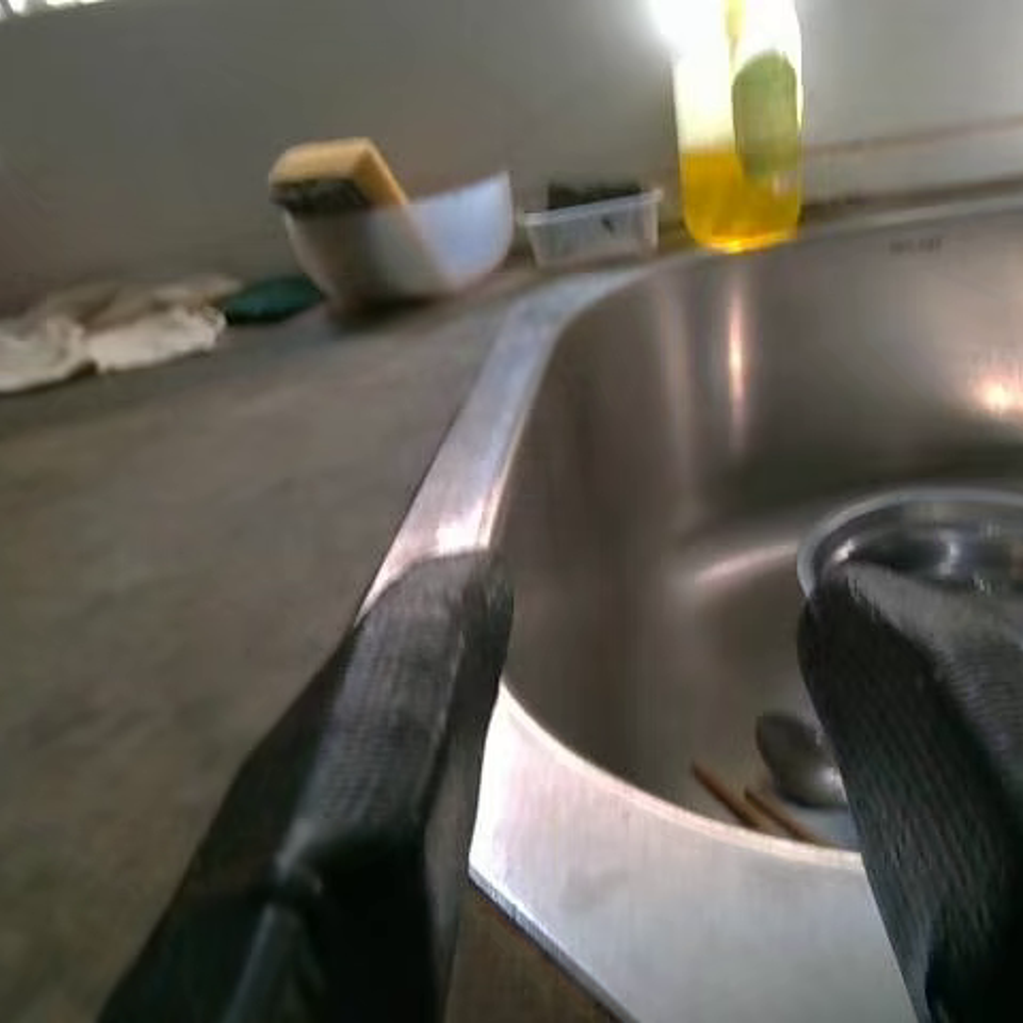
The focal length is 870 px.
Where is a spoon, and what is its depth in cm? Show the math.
Position in the image: (793, 747)
Edges: (777, 712), (824, 807)
Size in pixels = √((824 - 777)² + (807 - 712)²) = 106 px
Actual size ≈ 5.1 cm
Depth = focal length · actual size / size in pixels = 870 · 5.1 / 106 = 41.9 cm
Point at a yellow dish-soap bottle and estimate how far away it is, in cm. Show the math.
Position in the image: (736, 69)
Edges: (676, 125), (800, 125)
Size in pixels = 800 - 676 = 124 px
Actual size ≈ 7.0 cm
Depth = focal length · actual size / size in pixels = 870 · 7.0 / 124 = 49.1 cm
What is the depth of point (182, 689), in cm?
19.6
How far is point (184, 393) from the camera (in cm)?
42.1
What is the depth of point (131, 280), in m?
0.619
